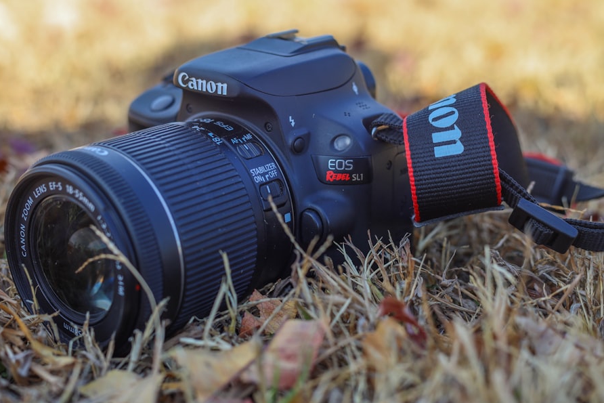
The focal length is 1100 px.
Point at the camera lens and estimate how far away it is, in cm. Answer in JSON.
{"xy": [149, 225], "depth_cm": 33.6}
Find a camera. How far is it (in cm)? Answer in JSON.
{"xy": [208, 189], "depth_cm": 35.4}
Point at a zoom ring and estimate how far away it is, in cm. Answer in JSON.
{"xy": [200, 208], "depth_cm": 34.9}
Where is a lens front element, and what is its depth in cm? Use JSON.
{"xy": [73, 259], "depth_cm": 36.3}
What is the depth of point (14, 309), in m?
0.369
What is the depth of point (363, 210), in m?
0.387
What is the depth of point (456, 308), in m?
0.369
